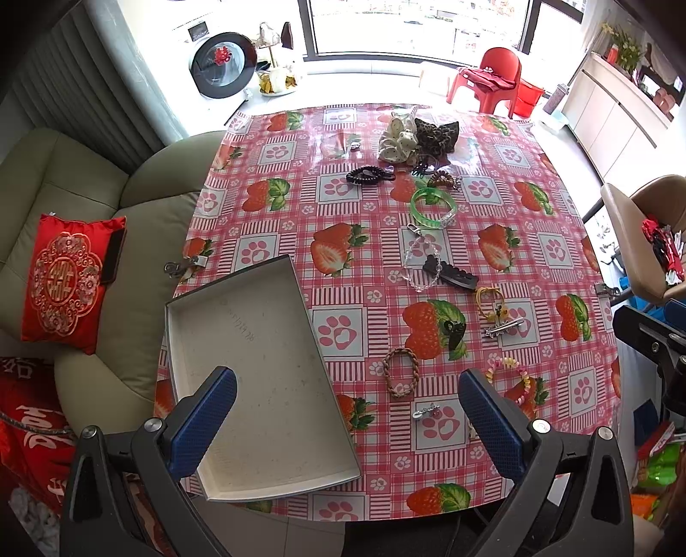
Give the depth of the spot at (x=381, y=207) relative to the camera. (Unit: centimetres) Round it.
Maybe 40 cm.
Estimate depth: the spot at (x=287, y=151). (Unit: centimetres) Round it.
48 cm, roughly.
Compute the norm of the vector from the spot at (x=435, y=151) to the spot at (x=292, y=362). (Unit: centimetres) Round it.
Around 44 cm, point to point.
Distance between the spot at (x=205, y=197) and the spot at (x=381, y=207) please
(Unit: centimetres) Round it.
About 33 cm apart.
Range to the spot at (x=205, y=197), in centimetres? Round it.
I'd say 43 cm.
